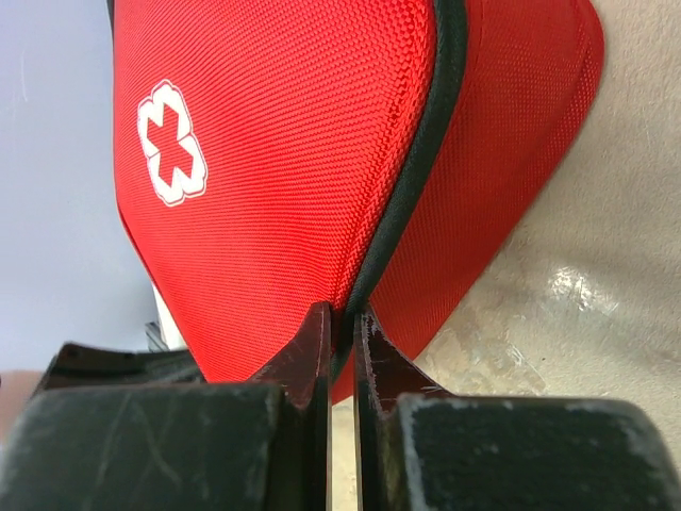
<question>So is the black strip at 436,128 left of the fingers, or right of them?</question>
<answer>right</answer>
